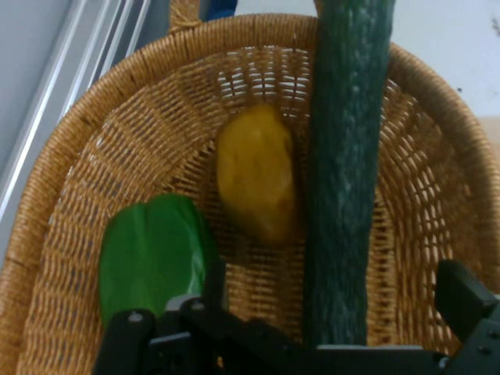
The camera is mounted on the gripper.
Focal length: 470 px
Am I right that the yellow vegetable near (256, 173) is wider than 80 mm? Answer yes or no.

no

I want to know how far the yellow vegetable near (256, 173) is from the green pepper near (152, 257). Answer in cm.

Around 7.7 cm.

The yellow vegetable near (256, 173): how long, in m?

around 0.088 m

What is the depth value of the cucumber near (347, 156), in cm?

Approximately 23.8 cm.

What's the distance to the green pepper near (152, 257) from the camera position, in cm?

25.8 cm.

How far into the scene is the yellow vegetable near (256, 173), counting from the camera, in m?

The depth is 0.279 m.

